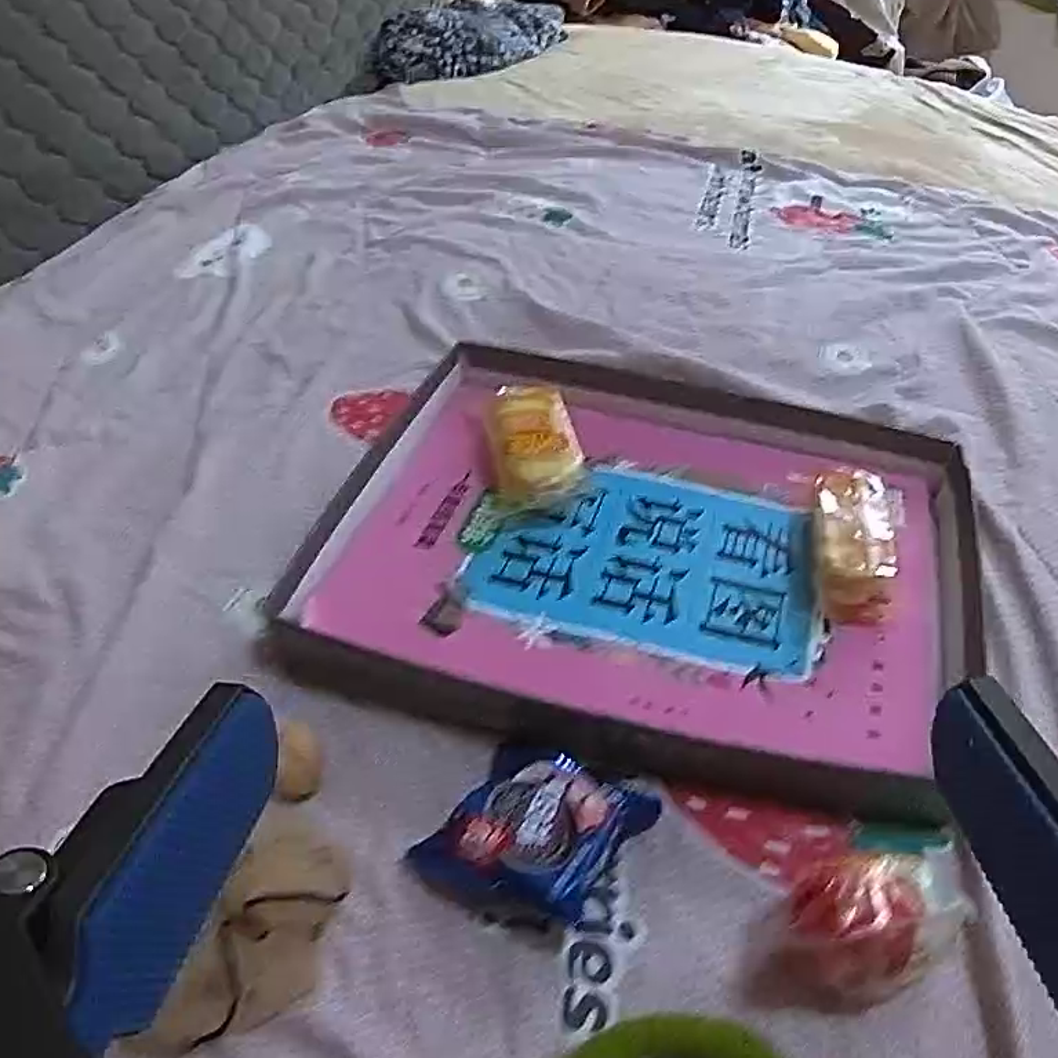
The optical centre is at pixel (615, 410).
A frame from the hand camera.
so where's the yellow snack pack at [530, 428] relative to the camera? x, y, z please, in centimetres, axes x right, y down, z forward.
(-4.3, -1.2, 45.3)
